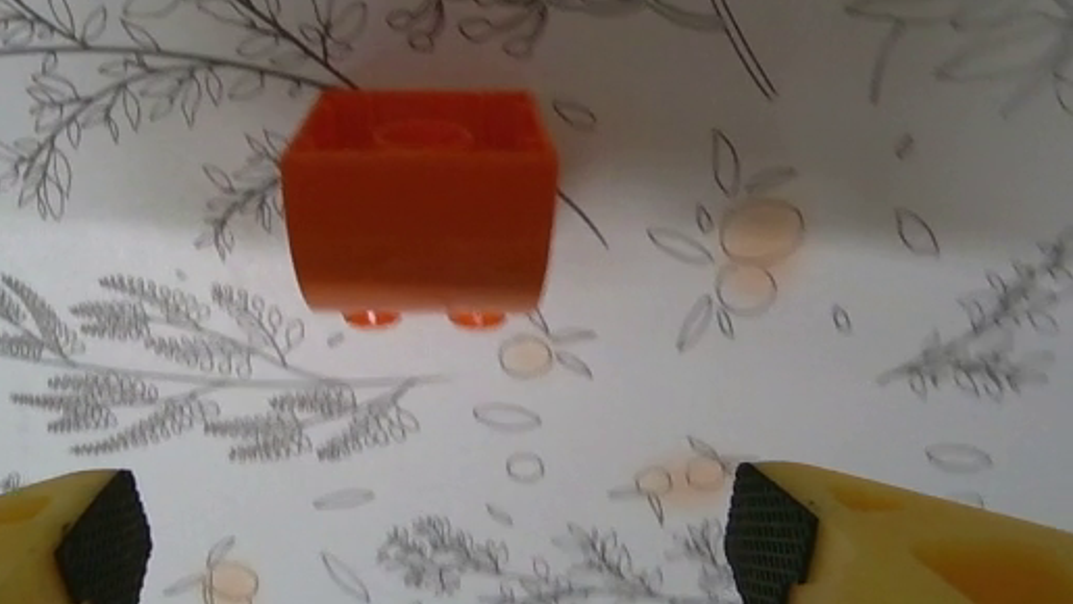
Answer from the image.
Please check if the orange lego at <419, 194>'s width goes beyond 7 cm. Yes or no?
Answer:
no
